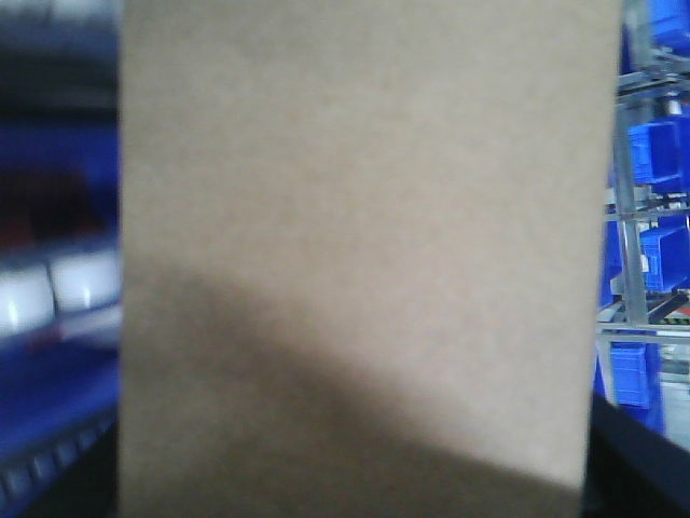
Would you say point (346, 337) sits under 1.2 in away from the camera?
no
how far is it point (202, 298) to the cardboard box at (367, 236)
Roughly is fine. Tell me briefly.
Somewhere around 1 in.
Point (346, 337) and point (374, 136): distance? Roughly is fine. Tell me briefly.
Looks like 1 in.
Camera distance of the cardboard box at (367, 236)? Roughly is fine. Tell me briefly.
About 3 in from the camera.
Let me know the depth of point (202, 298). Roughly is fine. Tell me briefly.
Depth: 3 in.
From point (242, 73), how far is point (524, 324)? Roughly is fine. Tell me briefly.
Around 2 in, point to point.
